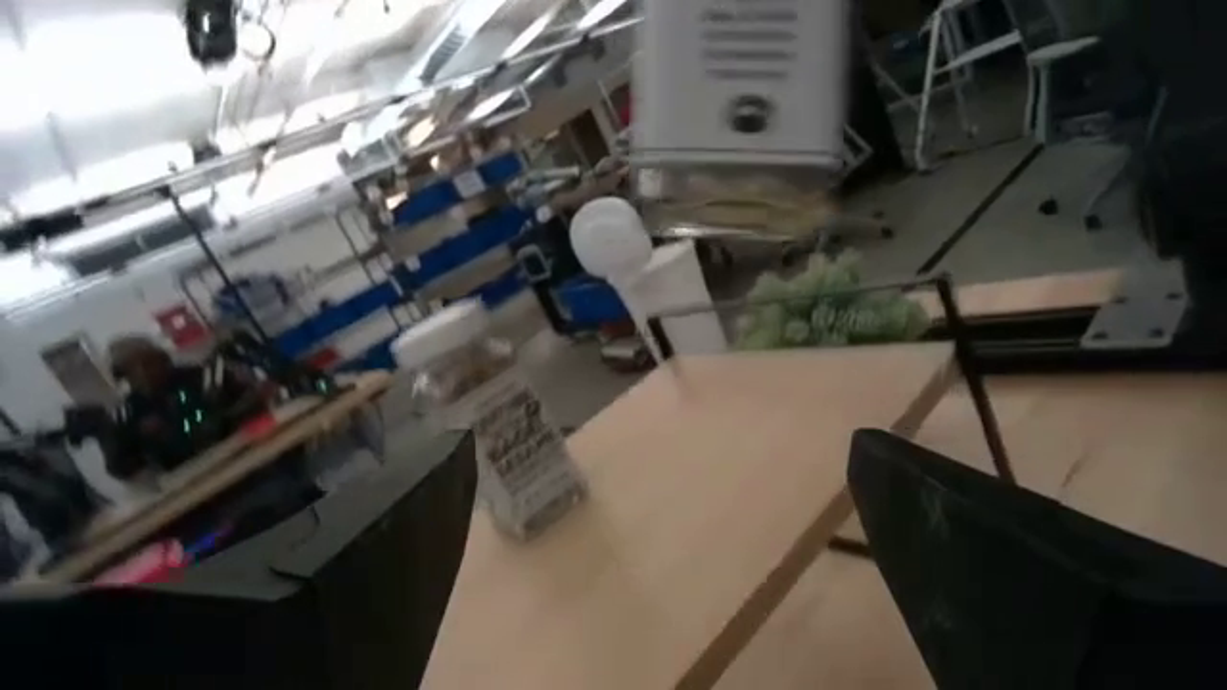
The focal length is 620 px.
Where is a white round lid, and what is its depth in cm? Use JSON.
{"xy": [453, 326], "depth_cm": 26.9}
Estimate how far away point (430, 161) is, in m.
4.533
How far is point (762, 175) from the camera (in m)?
0.133
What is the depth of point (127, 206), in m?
3.888
